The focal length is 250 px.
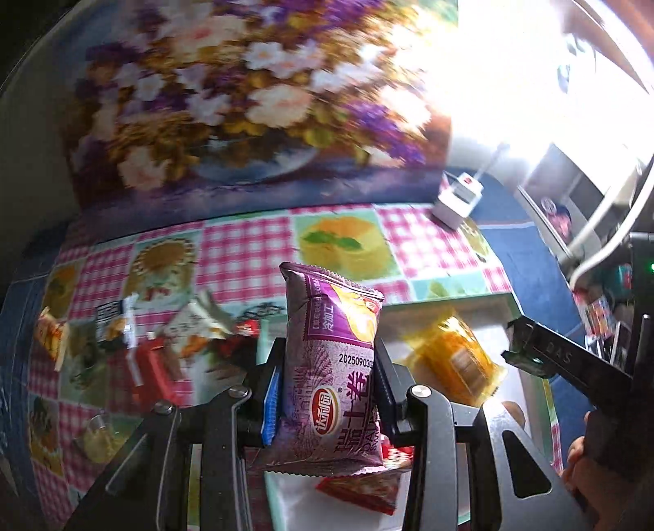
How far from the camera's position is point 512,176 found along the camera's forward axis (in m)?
0.471

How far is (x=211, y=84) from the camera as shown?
8.08 inches

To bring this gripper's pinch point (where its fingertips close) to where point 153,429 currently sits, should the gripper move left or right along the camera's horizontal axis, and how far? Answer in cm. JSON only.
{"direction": "left", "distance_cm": 5.3}

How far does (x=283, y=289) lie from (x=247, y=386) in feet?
0.641

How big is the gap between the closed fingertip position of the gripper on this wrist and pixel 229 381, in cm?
14.1

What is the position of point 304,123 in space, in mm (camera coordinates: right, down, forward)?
(-27, -194, 265)

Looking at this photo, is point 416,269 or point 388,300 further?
point 416,269

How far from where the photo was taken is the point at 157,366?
0.188 metres

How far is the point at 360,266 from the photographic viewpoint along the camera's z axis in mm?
295

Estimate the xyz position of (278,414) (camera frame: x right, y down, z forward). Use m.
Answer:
(-0.018, 0.051, 0.085)

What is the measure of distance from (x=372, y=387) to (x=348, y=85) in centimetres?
31.5

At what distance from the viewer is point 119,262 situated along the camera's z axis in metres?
0.281

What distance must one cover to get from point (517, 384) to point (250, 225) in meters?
0.400

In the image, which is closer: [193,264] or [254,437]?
[254,437]

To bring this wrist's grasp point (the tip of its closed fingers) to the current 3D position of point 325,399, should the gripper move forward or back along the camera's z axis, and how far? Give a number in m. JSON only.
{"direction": "back", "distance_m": 0.045}

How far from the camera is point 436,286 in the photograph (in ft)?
0.935

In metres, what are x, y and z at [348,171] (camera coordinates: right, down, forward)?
(0.031, -0.149, 0.319)

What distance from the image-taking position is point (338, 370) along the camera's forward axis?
0.091 metres

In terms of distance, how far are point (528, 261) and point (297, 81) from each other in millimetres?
439

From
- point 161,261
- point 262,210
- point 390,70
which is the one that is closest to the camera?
point 390,70

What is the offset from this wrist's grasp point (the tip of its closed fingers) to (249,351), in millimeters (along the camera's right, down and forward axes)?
(-76, 35, 103)

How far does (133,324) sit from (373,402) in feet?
0.891

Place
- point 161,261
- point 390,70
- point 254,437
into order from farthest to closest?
1. point 161,261
2. point 390,70
3. point 254,437

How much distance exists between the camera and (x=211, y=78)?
0.656ft

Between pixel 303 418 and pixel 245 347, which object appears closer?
pixel 303 418

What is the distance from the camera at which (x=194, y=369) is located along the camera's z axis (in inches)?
8.61

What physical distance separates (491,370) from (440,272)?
14.5 cm
